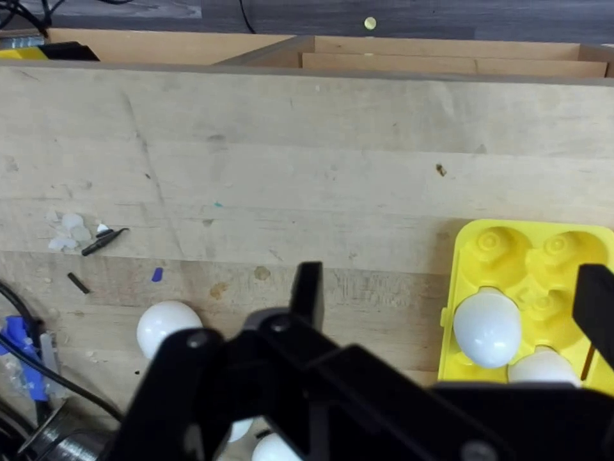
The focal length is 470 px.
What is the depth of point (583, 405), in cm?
9.2
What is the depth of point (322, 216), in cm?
33.3
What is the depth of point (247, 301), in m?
0.37
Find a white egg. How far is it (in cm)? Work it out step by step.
Position in the image: (486, 315)
Opposite edges: (460, 304), (516, 351)
Size in the image = sqrt((516 - 460)**2 + (351 - 304)**2) = 73 px
Physical size ~ 4.6 cm
Depth = focal length * physical size / size in the image = 470 * 4.6 / 73 = 29.6 cm
